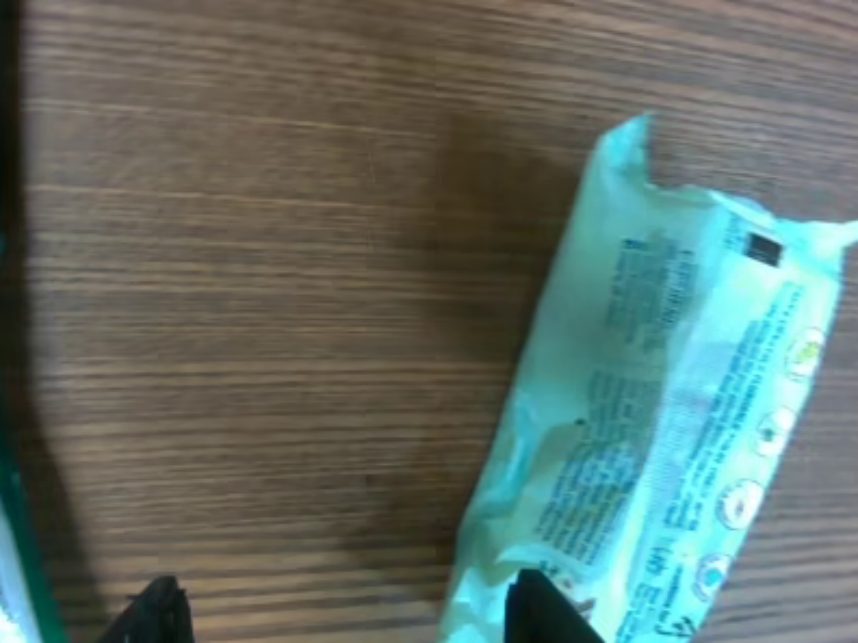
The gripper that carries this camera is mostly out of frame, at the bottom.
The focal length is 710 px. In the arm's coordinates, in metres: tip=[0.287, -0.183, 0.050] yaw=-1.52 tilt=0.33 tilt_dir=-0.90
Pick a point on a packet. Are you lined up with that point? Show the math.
Packet: pixel (670, 410)
Spot straight below the gripper: (285, 447)
Error right in the picture ≈ 0.079 m
Error up in the picture ≈ 0.011 m
Picture right, in the arm's axes = (cos(yaw), sin(yaw)) = (cos(-1.52), sin(-1.52)) = (0.051, -0.999)
Picture up, in the arm's axes = (-sin(yaw), cos(yaw)) = (0.999, 0.051)
Move = error right × picture right + error up × picture up = 0.079 × (0.051, -0.999) + 0.011 × (0.999, 0.051) = (0.015, -0.078) m
New position = tip + move = (0.287, -0.183) + (0.015, -0.078) = (0.302, -0.261) m
Length of the move = √(0.015² + (-0.078)²) = 0.079 m
Lined up (within 0.02 m)? 0.079 ≥ 0.02, so no
